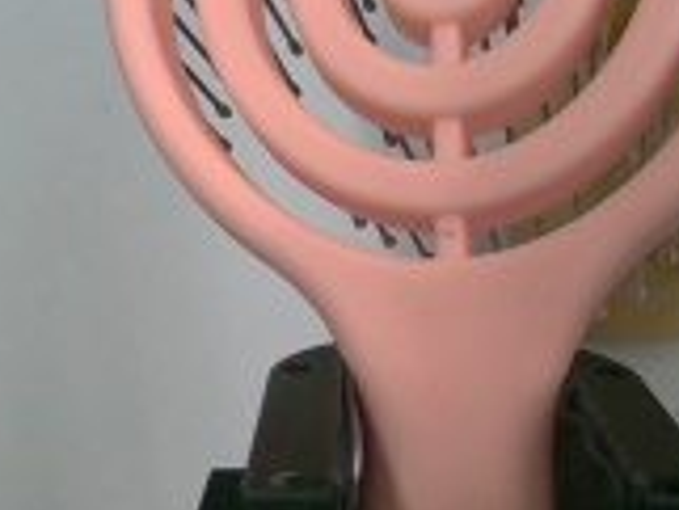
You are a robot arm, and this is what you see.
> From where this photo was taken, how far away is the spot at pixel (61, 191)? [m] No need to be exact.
Approximately 0.24 m
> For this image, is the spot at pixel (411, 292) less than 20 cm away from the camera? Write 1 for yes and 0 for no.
1
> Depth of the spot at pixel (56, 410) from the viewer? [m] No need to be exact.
Approximately 0.22 m
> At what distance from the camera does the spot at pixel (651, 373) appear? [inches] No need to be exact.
Approximately 10 in
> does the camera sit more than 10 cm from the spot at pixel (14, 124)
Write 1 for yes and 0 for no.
1
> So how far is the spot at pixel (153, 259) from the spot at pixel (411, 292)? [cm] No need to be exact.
Approximately 17 cm
